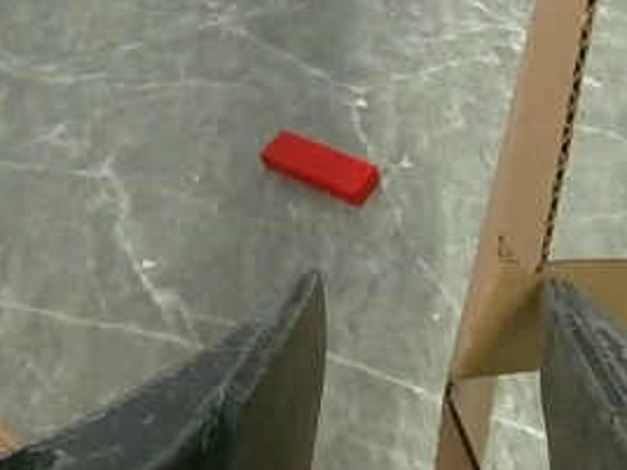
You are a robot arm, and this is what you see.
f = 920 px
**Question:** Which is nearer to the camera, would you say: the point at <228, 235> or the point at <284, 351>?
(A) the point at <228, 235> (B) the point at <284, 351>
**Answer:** (B)

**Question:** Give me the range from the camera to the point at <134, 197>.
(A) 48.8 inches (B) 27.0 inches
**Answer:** (B)

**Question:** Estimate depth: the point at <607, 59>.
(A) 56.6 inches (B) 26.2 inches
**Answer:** (B)

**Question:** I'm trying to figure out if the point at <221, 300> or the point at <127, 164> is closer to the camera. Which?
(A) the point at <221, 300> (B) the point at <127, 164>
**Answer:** (A)

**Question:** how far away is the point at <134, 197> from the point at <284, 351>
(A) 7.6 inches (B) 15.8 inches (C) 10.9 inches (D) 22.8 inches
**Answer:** (D)

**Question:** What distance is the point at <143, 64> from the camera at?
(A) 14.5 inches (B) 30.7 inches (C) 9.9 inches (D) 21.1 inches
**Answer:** (B)

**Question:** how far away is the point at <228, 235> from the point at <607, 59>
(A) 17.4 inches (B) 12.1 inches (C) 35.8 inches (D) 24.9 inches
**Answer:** (B)

